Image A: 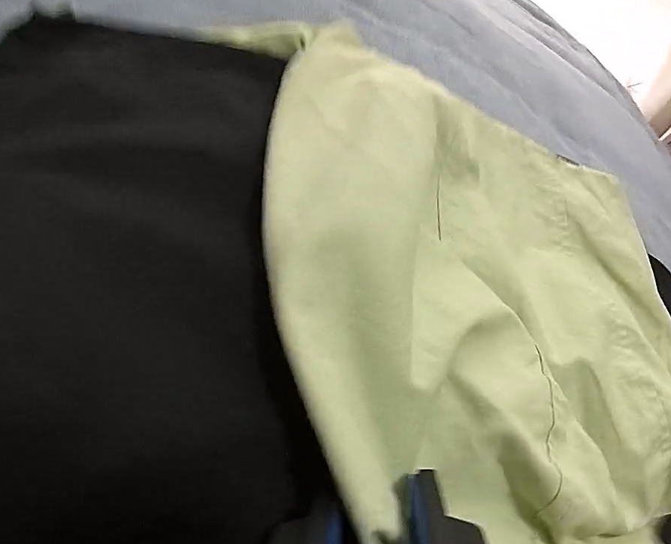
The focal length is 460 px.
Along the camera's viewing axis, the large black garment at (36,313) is 10.2 cm out.
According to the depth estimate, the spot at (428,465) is 11.4 cm from the camera.
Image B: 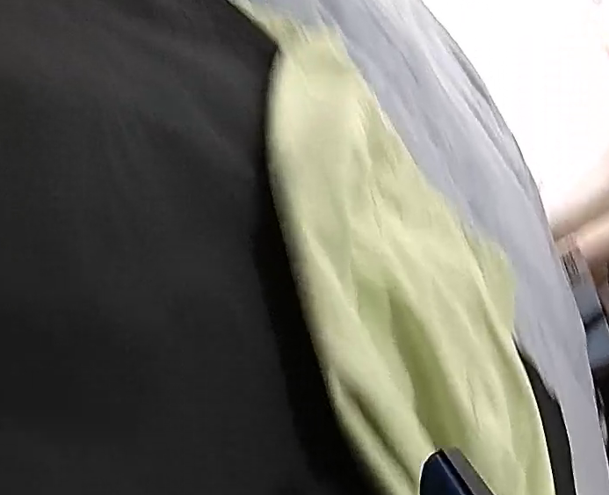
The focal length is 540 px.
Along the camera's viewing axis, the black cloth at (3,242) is 9.2 cm out.
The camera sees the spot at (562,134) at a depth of 120.6 cm.
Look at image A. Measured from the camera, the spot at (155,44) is 19.4 cm away.
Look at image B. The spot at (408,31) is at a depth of 65.6 cm.
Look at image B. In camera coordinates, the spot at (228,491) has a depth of 10.9 cm.
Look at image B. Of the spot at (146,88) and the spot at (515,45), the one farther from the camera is the spot at (515,45).
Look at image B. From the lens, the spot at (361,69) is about 39.3 cm away.
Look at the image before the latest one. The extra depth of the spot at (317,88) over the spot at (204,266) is 5.2 cm.
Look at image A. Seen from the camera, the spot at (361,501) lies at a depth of 9.4 cm.
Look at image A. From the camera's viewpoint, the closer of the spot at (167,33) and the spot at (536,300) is the spot at (536,300).
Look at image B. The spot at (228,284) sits 13.8 cm from the camera.
